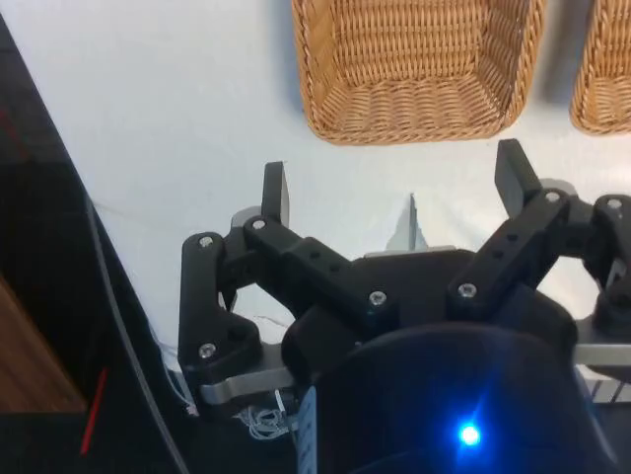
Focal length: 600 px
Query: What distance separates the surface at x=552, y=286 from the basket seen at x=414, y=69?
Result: Close to 390 mm.
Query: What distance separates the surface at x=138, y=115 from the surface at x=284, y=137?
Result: Close to 152 mm.
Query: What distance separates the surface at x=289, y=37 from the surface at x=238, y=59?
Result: Close to 55 mm.
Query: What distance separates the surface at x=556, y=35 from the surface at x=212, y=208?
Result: Close to 410 mm.
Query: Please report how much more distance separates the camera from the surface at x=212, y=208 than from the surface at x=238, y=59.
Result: Roughly 141 mm.
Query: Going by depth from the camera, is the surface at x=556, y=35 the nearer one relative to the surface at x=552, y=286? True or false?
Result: true
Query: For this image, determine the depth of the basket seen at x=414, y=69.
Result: That's 570 mm.
